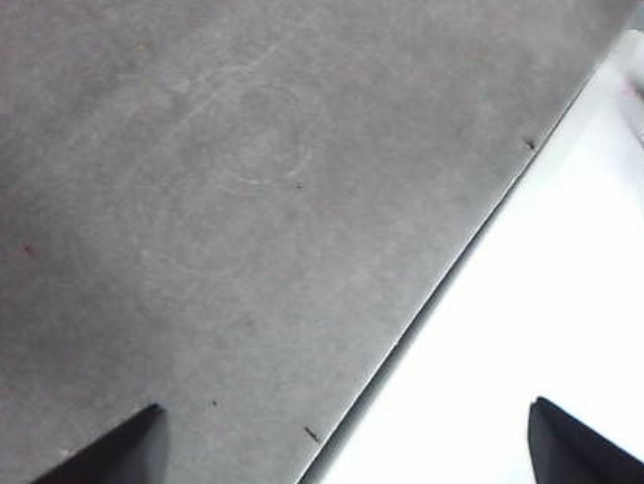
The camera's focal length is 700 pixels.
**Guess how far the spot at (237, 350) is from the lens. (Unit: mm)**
307mm.

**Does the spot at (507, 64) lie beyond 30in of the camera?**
No.

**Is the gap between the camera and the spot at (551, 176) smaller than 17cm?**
No.

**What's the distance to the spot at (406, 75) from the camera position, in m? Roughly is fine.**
0.39m.

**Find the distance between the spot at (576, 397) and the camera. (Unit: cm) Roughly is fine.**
37cm.

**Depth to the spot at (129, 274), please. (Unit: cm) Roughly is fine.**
30cm.

